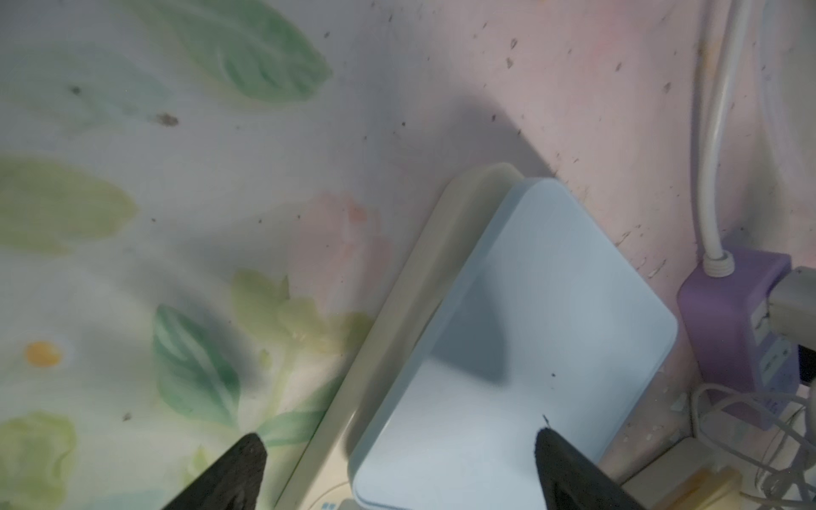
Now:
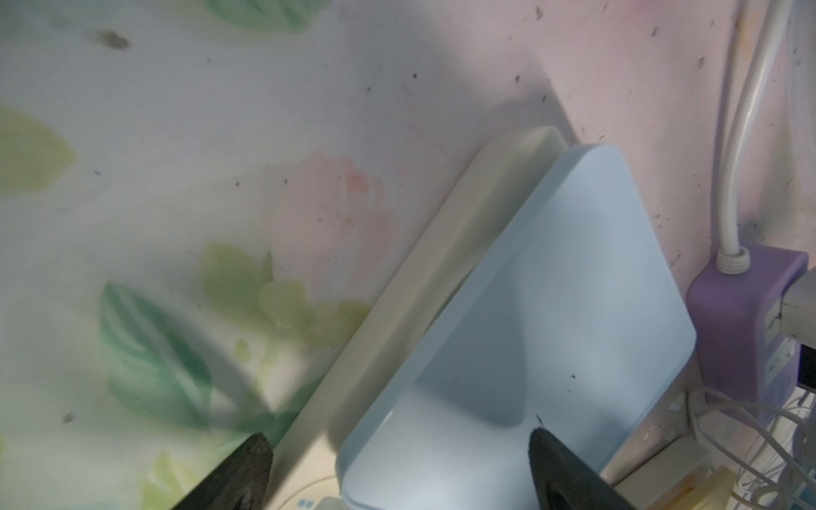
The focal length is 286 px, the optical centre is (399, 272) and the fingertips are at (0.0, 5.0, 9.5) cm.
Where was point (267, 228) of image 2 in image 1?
[285, 256]
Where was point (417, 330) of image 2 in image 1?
[412, 337]
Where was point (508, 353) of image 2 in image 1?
[491, 354]
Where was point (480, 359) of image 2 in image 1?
[466, 360]
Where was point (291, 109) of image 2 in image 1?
[301, 160]
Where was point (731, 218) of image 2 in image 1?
[710, 224]
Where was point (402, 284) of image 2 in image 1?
[399, 297]
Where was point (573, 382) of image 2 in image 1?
[555, 380]
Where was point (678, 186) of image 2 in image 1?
[656, 197]
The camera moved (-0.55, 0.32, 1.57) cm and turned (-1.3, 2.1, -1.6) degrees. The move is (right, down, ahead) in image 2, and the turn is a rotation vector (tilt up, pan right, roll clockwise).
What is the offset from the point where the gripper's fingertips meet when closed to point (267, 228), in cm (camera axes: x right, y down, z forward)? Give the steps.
Same point in image 1: (285, 256)
Lens distortion: small, but non-square pixels can throw off triangulation
Estimated depth ≈ 8.5 cm
Right of the camera = (x - centre x) × depth / focal length = (267 - 399) × 8.5 / 286 = -3.9 cm
Down from the camera = (y - centre y) × depth / focal length = (228 - 272) × 8.5 / 286 = -1.3 cm
Offset = (right, down, depth) - fingertips = (-3.9, -1.3, 8.5) - (0.0, 5.0, 9.5) = (-3.9, -6.3, -1.0) cm
Between the fingers? no
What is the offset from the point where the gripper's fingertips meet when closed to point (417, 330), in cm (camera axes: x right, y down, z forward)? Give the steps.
Same point in image 1: (412, 337)
Lens distortion: small
With the camera's turn undone = (412, 337) rotated by (1.3, -2.1, 1.6) degrees = (400, 330)
Disparity in x = 400 - 417 = -17 px
Pixels from centre = 400 - 399 = 1 px
Depth = (focal length × move right - pixels from centre × move ahead) / disparity = (286 × (-0.55) - 1 × 1.57) / (-17) = (-157.3 - 1.57) / (-17) = -158.87 / (-17) = 9.3 cm
Right of the camera = (x - centre x) × depth / focal length = (417 - 399) × 9.3 / 286 = 0.6 cm
Down from the camera = (y - centre y) × depth / focal length = (330 - 272) × 9.3 / 286 = 1.9 cm
Offset = (right, down, depth) - fingertips = (0.6, 1.9, 9.3) - (0.0, 5.0, 9.5) = (0.6, -3.1, -0.2) cm
Between the fingers? no
